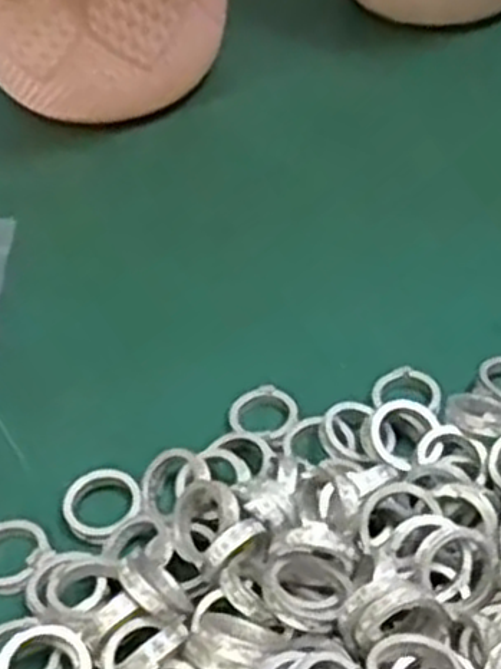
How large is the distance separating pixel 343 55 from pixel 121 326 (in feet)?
0.67

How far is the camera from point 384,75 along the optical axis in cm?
49.9

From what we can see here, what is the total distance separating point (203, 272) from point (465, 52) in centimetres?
19.2

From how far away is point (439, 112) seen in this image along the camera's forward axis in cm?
46.7

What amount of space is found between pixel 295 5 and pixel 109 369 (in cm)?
26.4

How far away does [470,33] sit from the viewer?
20.35 inches

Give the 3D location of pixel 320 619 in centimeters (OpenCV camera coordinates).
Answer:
(1.9, 7.7, 26.3)

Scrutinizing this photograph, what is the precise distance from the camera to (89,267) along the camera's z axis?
420mm

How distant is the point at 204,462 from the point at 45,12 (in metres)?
0.21

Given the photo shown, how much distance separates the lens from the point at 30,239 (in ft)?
1.43

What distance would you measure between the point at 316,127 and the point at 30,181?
0.13m

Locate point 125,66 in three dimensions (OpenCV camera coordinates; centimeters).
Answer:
(-5.2, -11.3, 45.7)

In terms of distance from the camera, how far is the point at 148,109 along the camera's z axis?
48.2 centimetres

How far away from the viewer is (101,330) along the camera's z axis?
0.40m

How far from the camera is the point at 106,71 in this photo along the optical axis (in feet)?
1.50

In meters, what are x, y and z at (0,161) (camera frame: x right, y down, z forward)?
(-0.112, -0.076, 0.481)

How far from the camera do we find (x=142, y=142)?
19.02 inches

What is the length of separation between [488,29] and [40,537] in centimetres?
34.5
